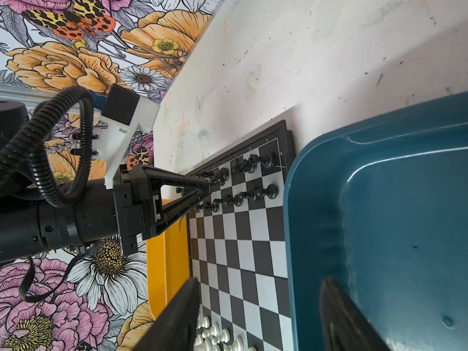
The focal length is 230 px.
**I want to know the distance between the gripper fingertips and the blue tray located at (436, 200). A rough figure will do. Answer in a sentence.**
The distance separating the blue tray located at (436, 200) from the fingertips is 14 cm.

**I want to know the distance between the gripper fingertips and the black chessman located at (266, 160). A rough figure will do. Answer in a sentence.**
The distance separating the black chessman located at (266, 160) from the fingertips is 17 cm.

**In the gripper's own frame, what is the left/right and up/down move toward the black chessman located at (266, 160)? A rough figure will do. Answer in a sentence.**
The gripper should go 1 cm to the right and 3 cm down.

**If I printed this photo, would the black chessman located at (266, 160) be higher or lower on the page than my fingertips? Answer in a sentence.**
The black chessman located at (266, 160) is higher in the photo.

